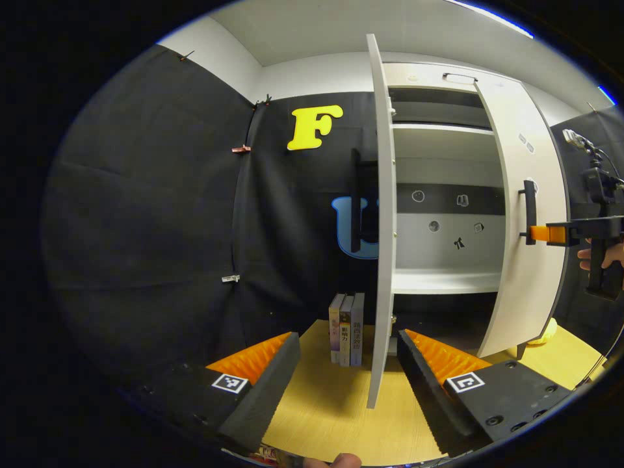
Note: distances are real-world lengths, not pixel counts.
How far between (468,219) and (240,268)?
0.981 meters

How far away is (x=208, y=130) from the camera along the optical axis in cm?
73.1

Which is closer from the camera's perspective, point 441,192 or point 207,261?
point 441,192

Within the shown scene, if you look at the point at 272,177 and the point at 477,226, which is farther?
the point at 272,177

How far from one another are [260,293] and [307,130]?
0.943 metres

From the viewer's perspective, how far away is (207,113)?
2.279 feet

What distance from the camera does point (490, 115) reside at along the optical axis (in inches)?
11.57

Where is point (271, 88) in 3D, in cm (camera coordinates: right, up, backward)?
(-31.6, 105.0, -101.3)

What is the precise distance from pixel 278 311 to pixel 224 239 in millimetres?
467

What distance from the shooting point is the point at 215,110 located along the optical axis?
28.78 inches

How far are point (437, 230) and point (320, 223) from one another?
0.496 metres

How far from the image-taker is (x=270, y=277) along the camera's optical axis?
0.961m

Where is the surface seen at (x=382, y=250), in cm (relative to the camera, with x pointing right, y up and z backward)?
(7.2, -1.9, -20.3)

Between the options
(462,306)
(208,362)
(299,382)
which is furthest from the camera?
(208,362)

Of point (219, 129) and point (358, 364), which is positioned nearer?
point (358, 364)

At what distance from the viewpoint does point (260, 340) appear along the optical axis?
949 mm

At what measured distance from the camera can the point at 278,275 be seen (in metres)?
0.961

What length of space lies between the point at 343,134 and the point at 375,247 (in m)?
0.638

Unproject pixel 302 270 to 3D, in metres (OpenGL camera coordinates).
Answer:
(-0.046, -0.191, -0.944)

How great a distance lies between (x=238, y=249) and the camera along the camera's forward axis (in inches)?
36.37

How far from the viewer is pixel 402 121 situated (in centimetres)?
63.8

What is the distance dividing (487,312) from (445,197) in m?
0.518

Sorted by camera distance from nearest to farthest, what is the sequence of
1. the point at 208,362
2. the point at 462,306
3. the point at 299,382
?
the point at 299,382 < the point at 462,306 < the point at 208,362
